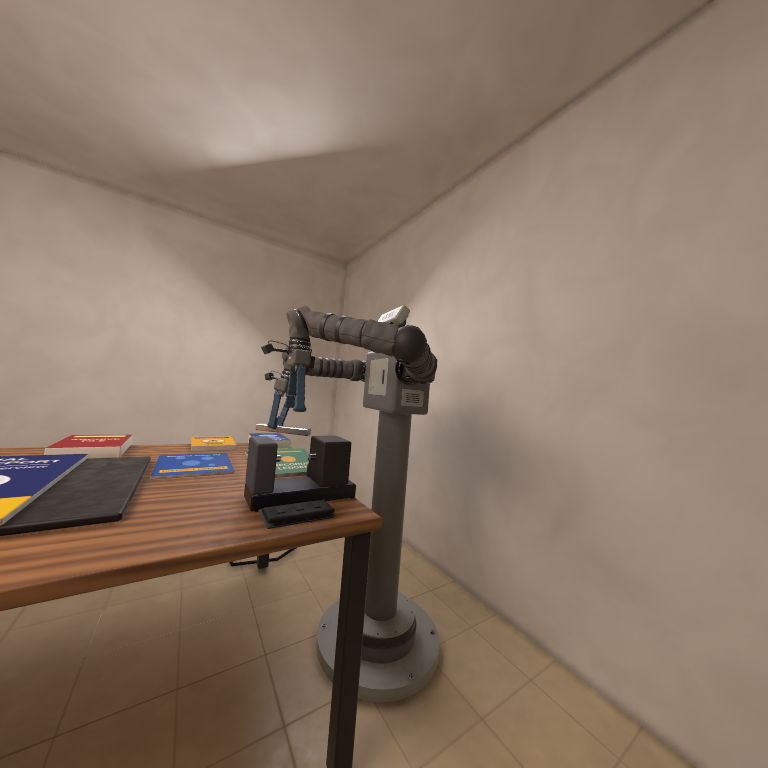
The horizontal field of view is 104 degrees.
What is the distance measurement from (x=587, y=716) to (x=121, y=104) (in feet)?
11.781

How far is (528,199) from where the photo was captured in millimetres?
1616

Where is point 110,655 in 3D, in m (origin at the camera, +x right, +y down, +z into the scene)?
(-1.070, 1.063, 1.168)

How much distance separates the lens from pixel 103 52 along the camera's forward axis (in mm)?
1404

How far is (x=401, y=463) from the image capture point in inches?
51.23

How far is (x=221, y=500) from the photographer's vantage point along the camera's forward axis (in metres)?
0.894

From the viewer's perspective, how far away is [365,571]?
2.817 feet

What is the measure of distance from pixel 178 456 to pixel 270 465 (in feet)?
2.385

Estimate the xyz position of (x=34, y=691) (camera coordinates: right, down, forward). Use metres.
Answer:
(-1.192, 1.048, 1.017)

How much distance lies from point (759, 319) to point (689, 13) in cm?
118.8

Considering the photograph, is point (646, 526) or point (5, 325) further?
point (5, 325)

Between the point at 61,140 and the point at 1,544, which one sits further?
the point at 61,140

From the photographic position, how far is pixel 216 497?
913mm

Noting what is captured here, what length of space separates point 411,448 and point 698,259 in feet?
5.836

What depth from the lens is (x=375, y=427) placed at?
273.1cm

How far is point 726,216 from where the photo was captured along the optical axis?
995mm

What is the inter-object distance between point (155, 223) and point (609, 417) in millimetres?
3550

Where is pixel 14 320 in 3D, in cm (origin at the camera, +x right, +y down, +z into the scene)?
(-267.1, -45.9, 215.7)

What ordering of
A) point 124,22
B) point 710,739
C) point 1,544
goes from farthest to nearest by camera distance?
point 124,22 → point 710,739 → point 1,544

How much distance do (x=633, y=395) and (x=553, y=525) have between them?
669 millimetres

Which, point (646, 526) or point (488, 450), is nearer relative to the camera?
point (646, 526)

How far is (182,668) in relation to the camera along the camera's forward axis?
113.9 cm

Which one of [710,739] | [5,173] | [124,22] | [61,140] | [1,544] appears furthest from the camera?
[5,173]
